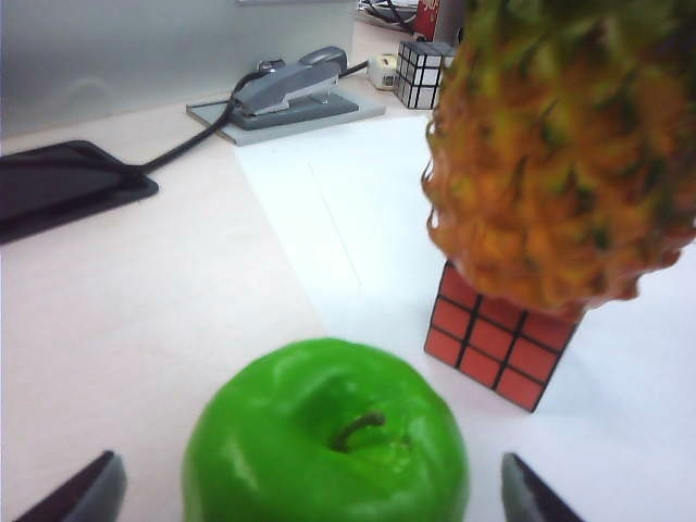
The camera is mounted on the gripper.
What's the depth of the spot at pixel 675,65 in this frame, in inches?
approximately 5.0 inches

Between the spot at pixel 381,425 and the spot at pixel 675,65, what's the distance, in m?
approximately 0.121 meters

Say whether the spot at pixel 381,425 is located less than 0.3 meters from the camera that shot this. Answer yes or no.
yes

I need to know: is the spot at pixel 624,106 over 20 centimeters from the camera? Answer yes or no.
no

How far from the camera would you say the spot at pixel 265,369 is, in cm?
approximately 14.2 centimeters

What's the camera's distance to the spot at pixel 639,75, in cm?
approximately 12.9 centimeters

